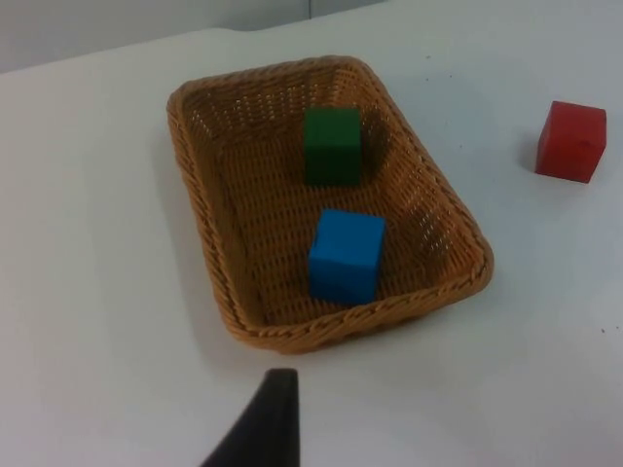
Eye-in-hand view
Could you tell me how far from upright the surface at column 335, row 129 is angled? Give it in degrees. 90
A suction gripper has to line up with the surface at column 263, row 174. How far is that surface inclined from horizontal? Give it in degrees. 1
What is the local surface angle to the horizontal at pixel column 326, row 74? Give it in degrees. 76
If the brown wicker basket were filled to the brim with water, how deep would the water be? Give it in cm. 5.5
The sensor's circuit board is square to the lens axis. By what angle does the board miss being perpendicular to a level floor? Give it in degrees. 49
